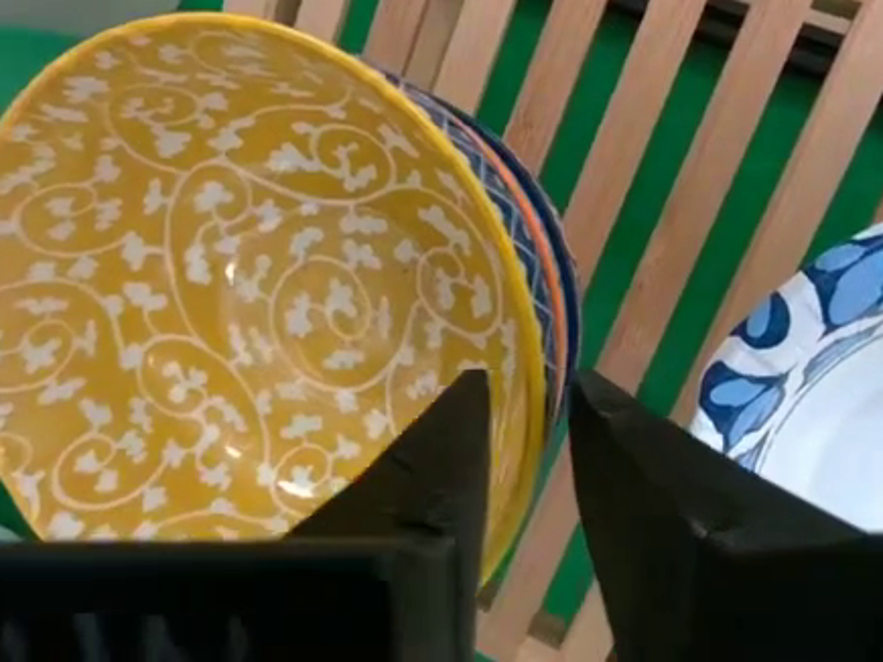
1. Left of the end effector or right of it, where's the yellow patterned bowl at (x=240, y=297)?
Left.
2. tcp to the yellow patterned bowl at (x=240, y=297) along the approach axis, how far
About 6.0 cm.
